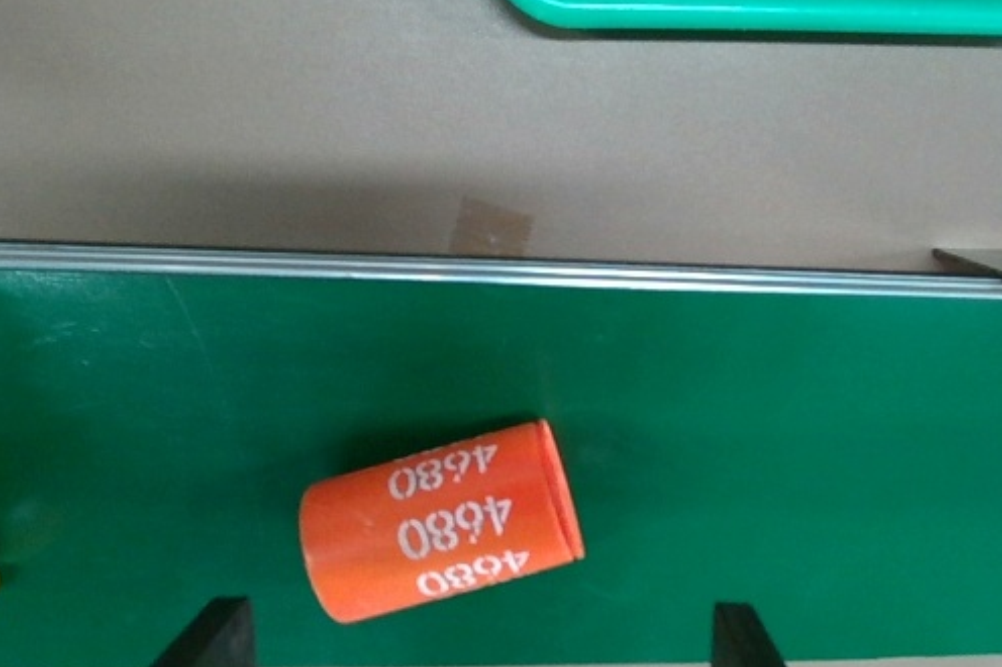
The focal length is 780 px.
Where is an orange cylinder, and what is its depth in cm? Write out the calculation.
Location: (441, 520)
Opposite edges: (305, 562), (568, 487)
Span in pixels = sqrt((568 - 305)^2 + (562 - 487)^2) = 273 px
Physical span: about 8.2 cm
Distance = focal length * physical span / span in pixels = 780 * 8.2 / 273 = 23.4 cm
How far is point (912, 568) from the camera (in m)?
0.296
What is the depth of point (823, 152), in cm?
31.2
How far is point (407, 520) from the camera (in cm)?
23.3
